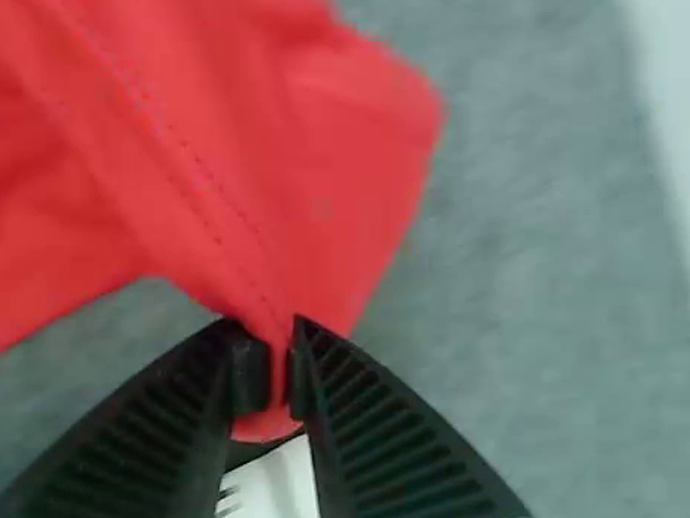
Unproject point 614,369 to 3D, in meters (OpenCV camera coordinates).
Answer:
(0.169, 0.069, 0.434)

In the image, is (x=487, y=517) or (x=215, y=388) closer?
(x=487, y=517)

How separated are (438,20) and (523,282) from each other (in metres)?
0.150

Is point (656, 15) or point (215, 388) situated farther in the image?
point (656, 15)

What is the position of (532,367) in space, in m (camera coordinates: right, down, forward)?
(0.106, 0.062, 0.391)

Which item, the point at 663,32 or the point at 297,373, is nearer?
the point at 297,373

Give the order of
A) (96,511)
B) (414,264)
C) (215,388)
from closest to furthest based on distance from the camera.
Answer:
(96,511)
(215,388)
(414,264)

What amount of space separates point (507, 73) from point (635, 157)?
120 mm

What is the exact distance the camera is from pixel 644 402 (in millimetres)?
459

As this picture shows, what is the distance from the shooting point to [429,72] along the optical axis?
0.306 metres

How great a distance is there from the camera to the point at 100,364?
0.250m

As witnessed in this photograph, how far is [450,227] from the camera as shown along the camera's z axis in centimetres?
33.2

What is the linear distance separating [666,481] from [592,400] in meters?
0.119

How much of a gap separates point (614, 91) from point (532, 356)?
15.6 cm

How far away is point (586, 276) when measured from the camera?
401 mm

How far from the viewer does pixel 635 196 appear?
41.1cm

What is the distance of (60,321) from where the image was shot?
0.238 meters

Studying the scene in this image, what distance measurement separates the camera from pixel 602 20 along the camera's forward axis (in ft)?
1.193

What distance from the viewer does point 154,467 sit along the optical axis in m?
0.091

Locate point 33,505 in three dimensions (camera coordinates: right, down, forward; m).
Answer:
(-0.037, 0.029, 0.080)

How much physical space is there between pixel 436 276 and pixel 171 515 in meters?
0.260

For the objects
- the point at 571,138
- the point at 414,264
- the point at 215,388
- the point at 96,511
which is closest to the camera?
the point at 96,511

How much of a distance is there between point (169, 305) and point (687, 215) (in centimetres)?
33.8
